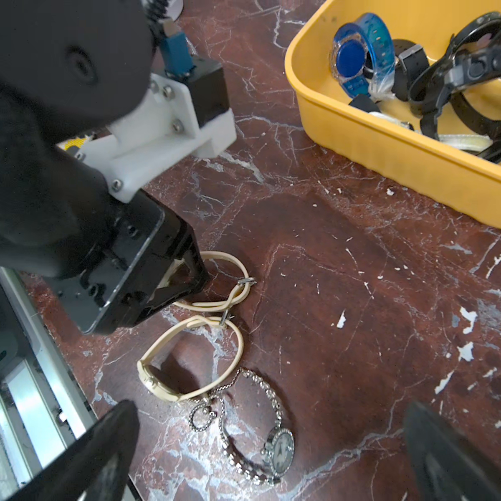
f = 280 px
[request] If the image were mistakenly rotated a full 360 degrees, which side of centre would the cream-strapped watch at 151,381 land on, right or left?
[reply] left
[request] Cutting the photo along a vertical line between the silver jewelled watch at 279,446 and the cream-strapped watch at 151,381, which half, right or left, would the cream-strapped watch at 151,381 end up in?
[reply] left
